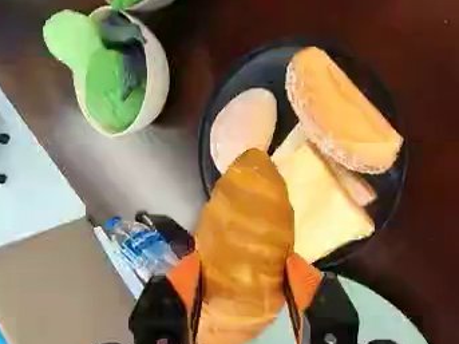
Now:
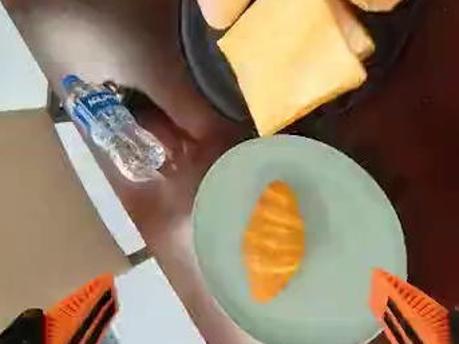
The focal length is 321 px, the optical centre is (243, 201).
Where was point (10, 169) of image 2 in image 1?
[62, 287]
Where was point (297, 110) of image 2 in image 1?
[317, 254]
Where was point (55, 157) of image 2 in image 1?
[99, 266]
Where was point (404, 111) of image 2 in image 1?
[413, 246]
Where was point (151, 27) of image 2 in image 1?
[177, 173]
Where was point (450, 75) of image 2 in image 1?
[447, 217]
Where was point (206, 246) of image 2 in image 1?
out of view
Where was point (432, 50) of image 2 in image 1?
[427, 196]
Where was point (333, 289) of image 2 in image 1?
out of view
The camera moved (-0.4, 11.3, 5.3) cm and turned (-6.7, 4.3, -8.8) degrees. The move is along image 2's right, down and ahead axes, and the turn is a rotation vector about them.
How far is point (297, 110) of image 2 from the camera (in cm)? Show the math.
Same point in image 1: (317, 254)
Lens distortion: small
Corrected for the turn = (317, 254) rotated by (6.7, -4.3, 8.8) degrees = (285, 224)
Disparity in y = 224 - 110 = 114 px
Pixels from centre = 224 - 201 = 23 px
Depth = (focal length * move down - pixels from centre * move ahead) / disparity = (321 * 11.3 - 23 * 5.3) / 114 = (3627.3 - 121.9) / 114 = 3505.4 / 114 = 30.7 cm
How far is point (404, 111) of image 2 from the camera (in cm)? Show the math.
Same point in image 1: (413, 246)
Lens distortion: small
Corrected for the turn = (413, 246) rotated by (6.7, -4.3, 8.8) degrees = (376, 230)
Disparity in y = 230 - 111 = 119 px
Pixels from centre = 230 - 201 = 29 px
Depth = (focal length * move down - pixels from centre * move ahead) / disparity = (321 * 11.3 - 29 * 5.3) / 119 = (3627.3 - 153.7) / 119 = 3473.6 / 119 = 29.2 cm
